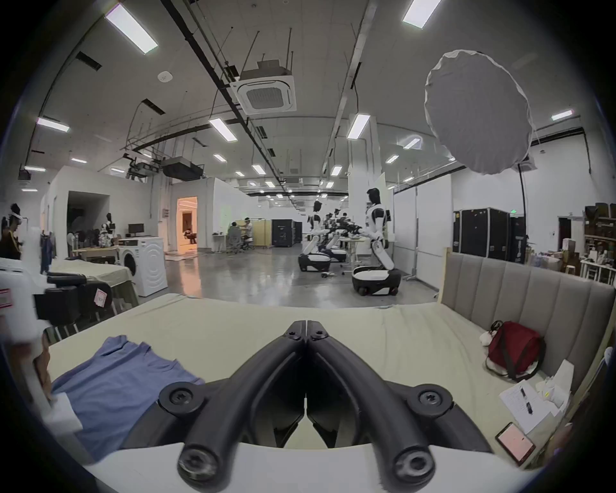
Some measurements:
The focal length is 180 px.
In three-dimensional space, how far apart are the surface at 286,240 and the surface at 251,247, in m? Just the number.
1.63
Quick one: the surface at 430,219 or the surface at 286,240, which is farther out from the camera?
surface at 286,240
Does the camera see the surface at 271,272 from a shorter distance than the surface at 251,247? Answer yes or no.
yes
camera distance: the surface at 437,193 less than the surface at 320,89? Answer yes or no.
yes
What's the camera depth reading for the surface at 193,218, in m? Just the number.
6.69
